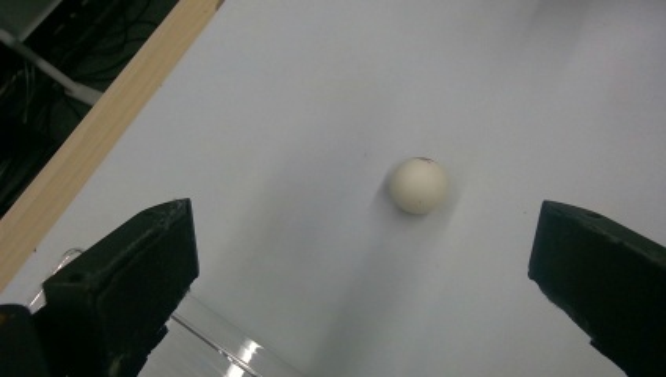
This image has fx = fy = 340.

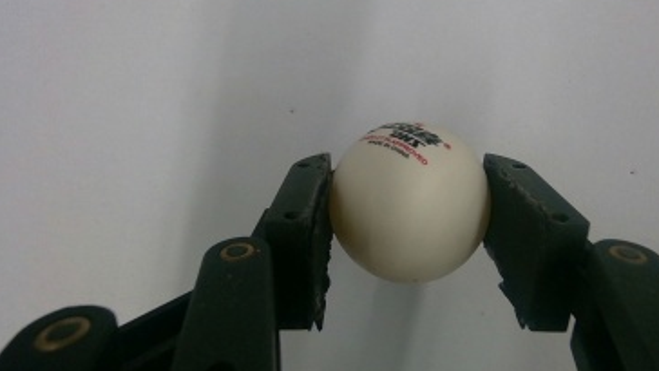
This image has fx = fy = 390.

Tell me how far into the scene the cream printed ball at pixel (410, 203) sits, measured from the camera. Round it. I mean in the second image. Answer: 7 cm
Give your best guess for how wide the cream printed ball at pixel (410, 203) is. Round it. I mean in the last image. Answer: 3 cm
